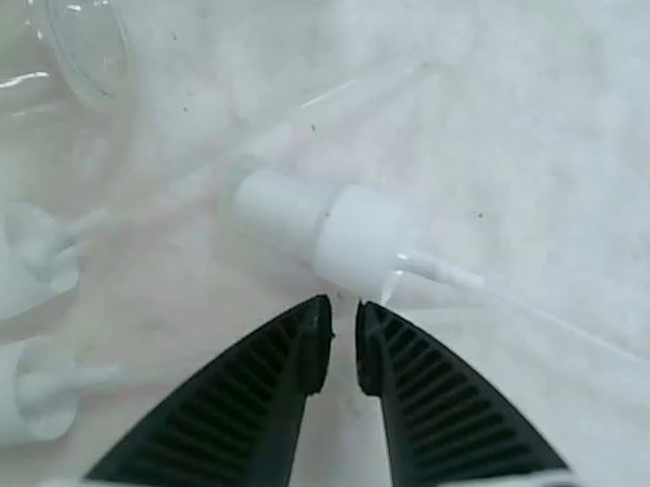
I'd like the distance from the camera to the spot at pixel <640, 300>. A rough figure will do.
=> It's roughly 14 centimetres from the lens.
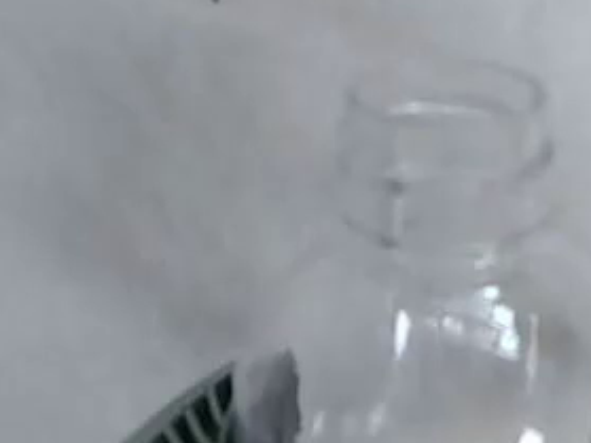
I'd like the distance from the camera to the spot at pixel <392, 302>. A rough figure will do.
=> It's roughly 13 centimetres from the lens.
